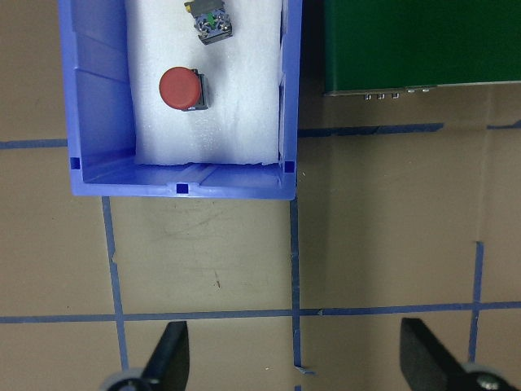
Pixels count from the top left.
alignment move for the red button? Left by 9.0 cm, up by 13.4 cm.
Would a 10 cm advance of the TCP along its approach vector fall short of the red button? Yes.
